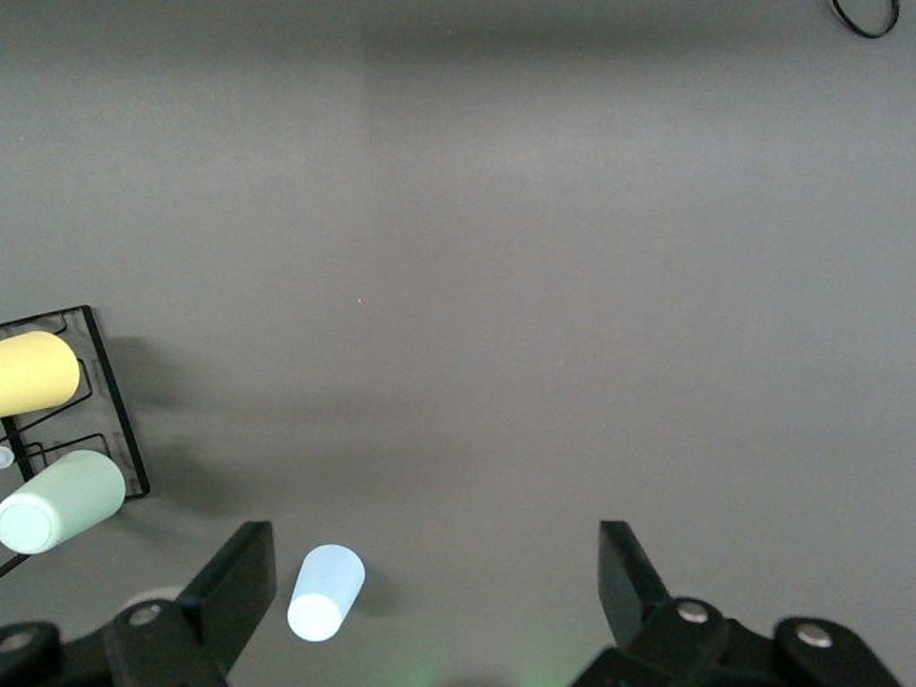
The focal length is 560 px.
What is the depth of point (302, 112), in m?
0.554
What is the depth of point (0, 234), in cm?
58.2
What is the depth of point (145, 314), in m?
0.599
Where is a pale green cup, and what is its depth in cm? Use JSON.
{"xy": [65, 501], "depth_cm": 49.2}
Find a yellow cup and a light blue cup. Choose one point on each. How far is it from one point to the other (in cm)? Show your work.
Yellow cup: pixel (36, 369), depth ≈ 49.6 cm
Light blue cup: pixel (327, 593), depth ≈ 58.3 cm
Offset in the image plane ≈ 34.1 cm
Depth offset = 58.3 - 49.6 = 8.7 cm
Straight-line distance = √(offset in the image plane² + depth offset²) = √(34.1² + 8.7²) = 35.2 cm
